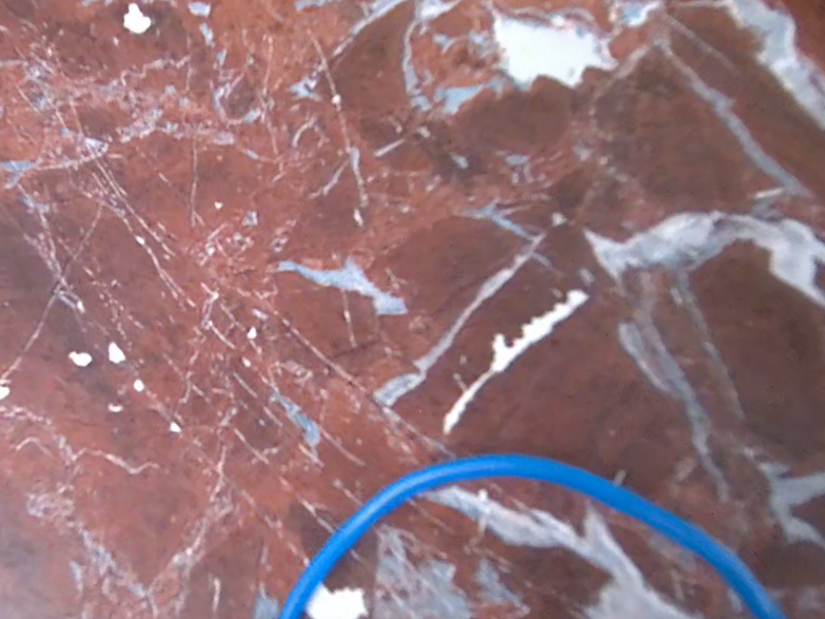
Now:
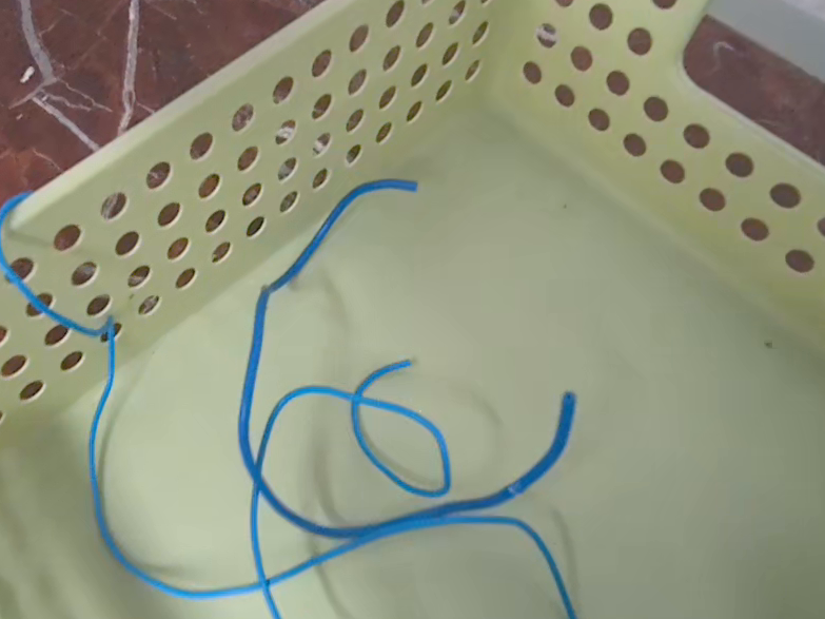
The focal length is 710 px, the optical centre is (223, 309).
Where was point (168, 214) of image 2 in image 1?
out of view
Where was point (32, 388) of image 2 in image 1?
out of view
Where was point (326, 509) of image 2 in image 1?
out of view
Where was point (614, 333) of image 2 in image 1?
out of view
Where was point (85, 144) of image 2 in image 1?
out of view
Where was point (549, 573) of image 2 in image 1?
out of view
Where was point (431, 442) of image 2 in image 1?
out of view
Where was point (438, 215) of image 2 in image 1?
out of view
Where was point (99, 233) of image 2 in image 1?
out of view
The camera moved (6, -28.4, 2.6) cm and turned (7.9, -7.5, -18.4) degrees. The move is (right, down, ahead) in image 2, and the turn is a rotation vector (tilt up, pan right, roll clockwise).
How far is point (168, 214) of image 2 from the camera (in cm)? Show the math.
In image 1: out of view, so can't triangulate
Depth by eye ≈ 21.1 cm
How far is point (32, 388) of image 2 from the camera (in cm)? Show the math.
In image 1: out of view, so can't triangulate
Depth by eye ≈ 22.1 cm
